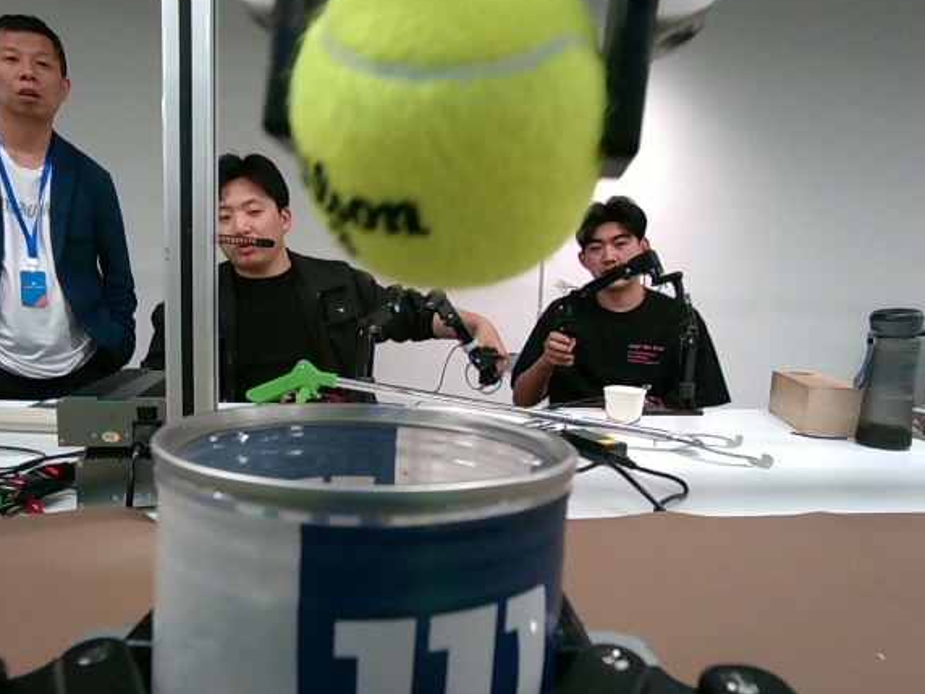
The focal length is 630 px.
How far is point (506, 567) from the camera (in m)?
0.10
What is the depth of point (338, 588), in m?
0.09
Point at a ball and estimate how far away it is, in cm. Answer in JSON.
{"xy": [448, 125], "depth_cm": 15.2}
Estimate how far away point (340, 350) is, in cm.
161.6
